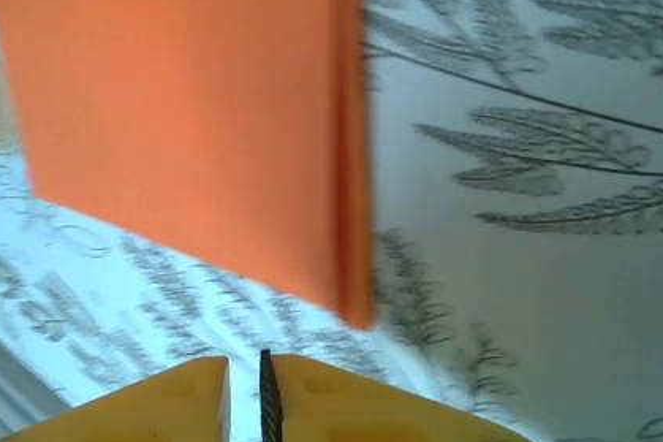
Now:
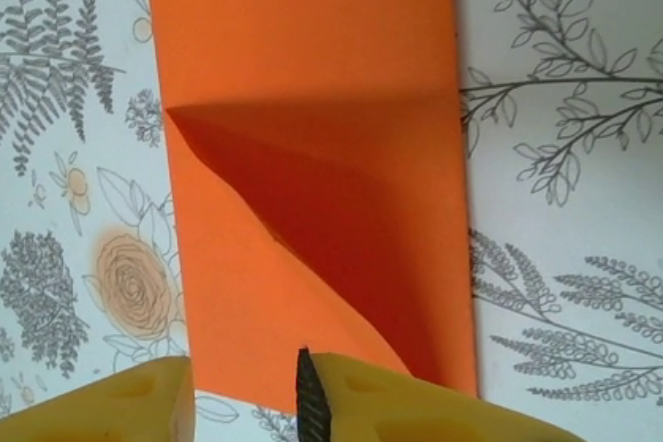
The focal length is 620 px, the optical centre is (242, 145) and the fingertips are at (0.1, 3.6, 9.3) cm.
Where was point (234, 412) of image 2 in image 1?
[106, 246]
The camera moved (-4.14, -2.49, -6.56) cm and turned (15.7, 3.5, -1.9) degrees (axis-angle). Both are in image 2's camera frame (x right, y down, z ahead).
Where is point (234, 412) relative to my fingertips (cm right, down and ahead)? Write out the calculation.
Match in image 1: (106, 246)
Lens distortion: small
With the camera's turn undone = (106, 246) rotated by (-15.7, -3.5, 1.9) degrees = (45, 431)
Parallax in x = 45 - 234 = -189 px
Pixels from centre = 45 - 242 = -197 px
Depth = (focal length · move right - pixels from centre · move ahead) / parallax = (620 · (-4.14) - (-197) · (-6.56)) / (-189) = (-2566.8 - 1292.32) / (-189) = -3859.12 / (-189) = 20.4 cm
Right of the camera = (x - centre x) · depth / focal length = (234 - 242) · 20.4 / 620 = -0.3 cm
Down from the camera = (y - centre y) · depth / focal length = (412 - 145) · 20.4 / 620 = 8.8 cm
Offset = (right, down, depth) - fingertips = (-0.3, 8.8, 20.4) - (0.1, 3.6, 9.3) = (-0.4, 5.2, 11.1) cm
Would closing now pinch that exact spot? no
